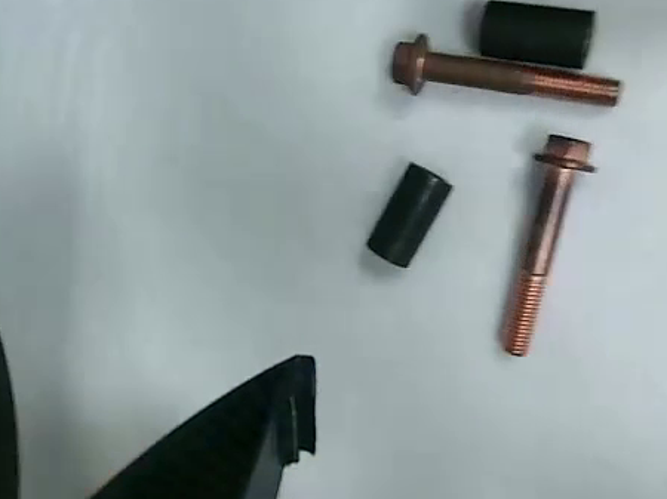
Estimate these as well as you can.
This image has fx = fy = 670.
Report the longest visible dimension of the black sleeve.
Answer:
3.5 cm
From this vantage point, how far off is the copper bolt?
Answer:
21.7 cm
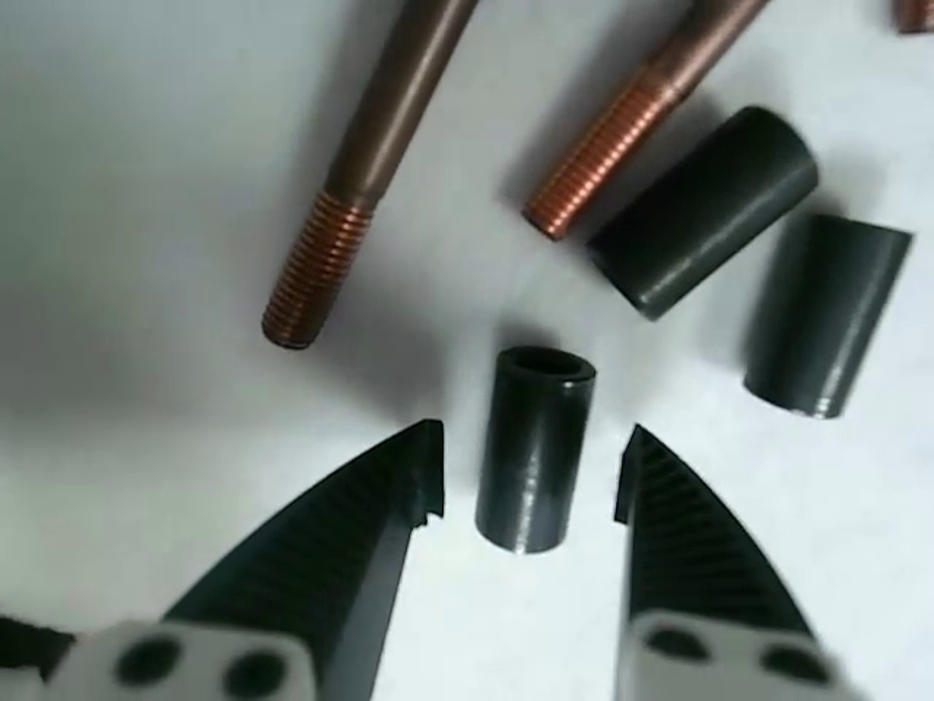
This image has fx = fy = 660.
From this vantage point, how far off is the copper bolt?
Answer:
10.4 cm
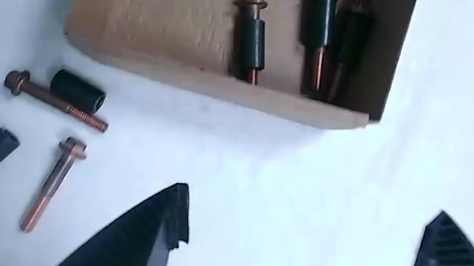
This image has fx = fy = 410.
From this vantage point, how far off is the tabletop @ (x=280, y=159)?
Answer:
30.0 cm
